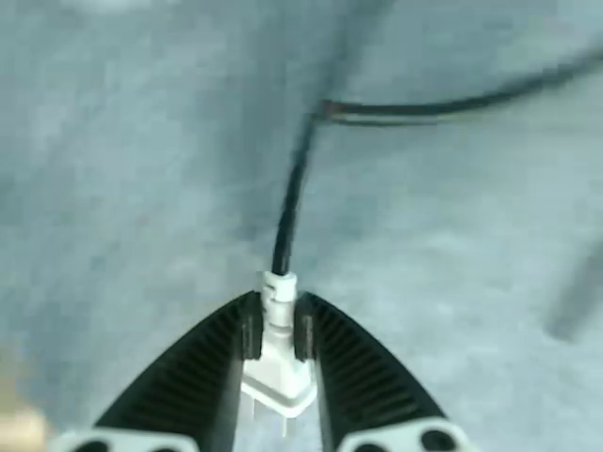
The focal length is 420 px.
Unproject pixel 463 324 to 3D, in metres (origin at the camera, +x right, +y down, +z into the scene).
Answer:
(0.051, 0.033, 0.144)

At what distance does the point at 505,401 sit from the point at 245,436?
3.87 inches

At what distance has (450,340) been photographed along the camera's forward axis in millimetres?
147

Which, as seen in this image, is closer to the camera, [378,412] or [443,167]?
[378,412]

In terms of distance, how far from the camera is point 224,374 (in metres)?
0.094

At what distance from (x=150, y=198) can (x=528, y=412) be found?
15.7 centimetres

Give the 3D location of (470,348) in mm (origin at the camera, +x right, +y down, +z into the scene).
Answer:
(55, 43, 149)

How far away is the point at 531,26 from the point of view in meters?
0.104

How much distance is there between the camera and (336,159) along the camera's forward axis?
11.7 centimetres

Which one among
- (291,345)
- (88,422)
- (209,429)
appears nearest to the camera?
(209,429)

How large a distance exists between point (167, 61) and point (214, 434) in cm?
8.6

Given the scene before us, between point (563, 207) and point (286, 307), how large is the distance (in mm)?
87

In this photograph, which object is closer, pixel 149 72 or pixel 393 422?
pixel 393 422

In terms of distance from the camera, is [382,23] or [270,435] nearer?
[382,23]

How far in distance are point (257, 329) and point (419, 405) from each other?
0.152 ft

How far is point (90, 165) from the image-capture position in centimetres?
11.7

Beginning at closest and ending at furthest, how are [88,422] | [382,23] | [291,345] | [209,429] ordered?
1. [209,429]
2. [382,23]
3. [291,345]
4. [88,422]

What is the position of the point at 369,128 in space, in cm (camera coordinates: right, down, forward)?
(1.5, -2.6, 11.4)

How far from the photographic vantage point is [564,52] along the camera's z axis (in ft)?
0.352

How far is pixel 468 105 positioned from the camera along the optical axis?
0.112 metres

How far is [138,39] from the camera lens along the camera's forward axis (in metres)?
0.103

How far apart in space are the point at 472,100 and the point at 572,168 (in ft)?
0.123

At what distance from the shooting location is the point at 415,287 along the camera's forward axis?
137 millimetres
